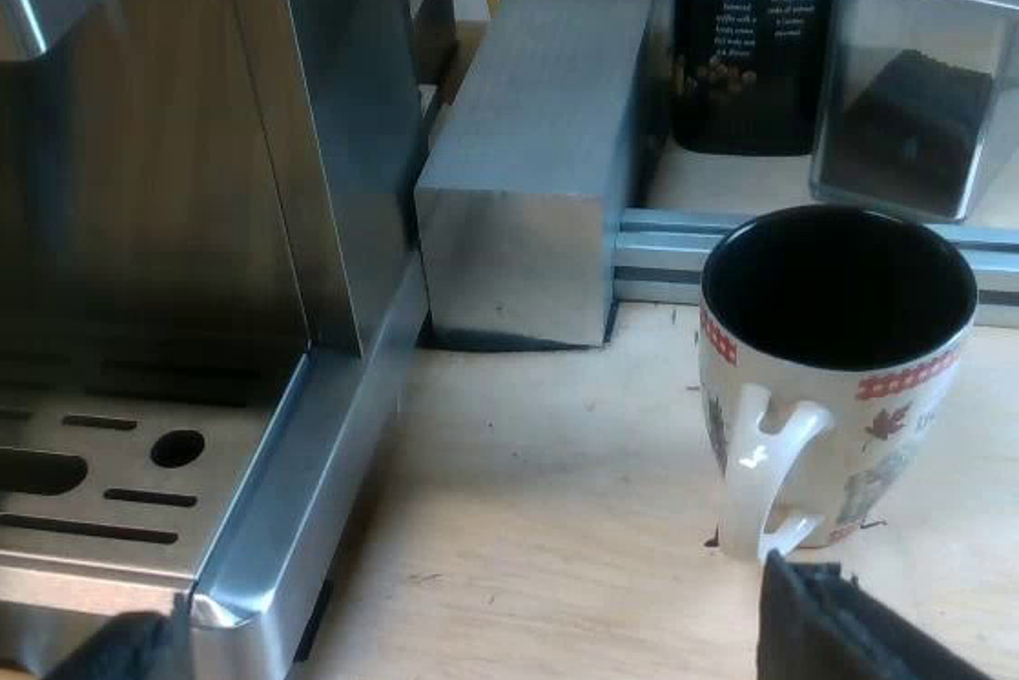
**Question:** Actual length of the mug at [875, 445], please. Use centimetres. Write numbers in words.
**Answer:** Eleven centimetres.

